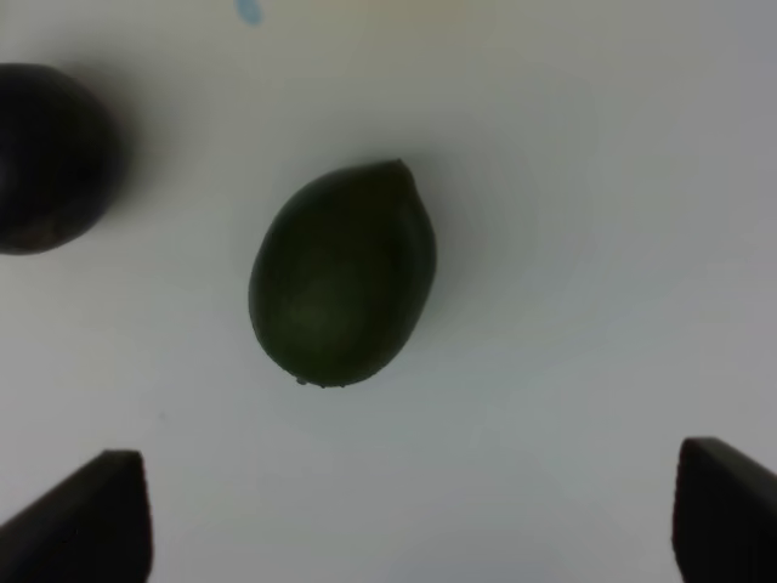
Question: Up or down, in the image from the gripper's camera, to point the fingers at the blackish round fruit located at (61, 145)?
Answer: In the picture, up.

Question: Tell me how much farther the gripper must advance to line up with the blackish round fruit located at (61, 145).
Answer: That'd be 5.1 inches.

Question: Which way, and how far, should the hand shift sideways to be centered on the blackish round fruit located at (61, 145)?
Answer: Close to 4.1 inches to the left.

